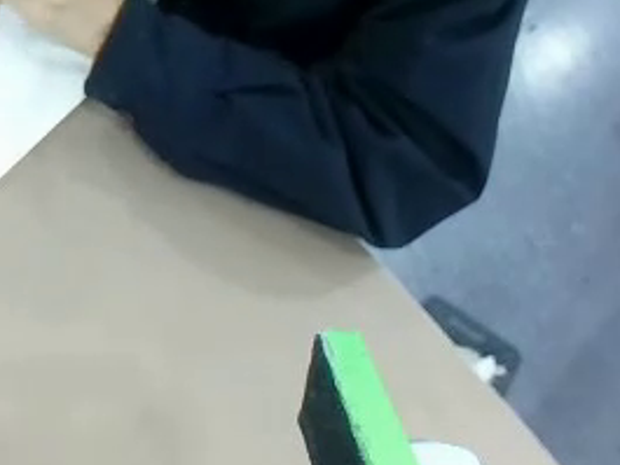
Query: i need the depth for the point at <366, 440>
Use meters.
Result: Around 0.112 meters.
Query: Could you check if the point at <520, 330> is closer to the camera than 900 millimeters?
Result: no
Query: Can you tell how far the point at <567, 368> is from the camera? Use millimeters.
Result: Maybe 1692 millimeters.
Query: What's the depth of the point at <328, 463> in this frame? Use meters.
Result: I'd say 0.127 meters.
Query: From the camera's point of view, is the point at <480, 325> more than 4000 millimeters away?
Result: no
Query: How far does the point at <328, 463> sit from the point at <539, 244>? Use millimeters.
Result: approx 1698 millimeters
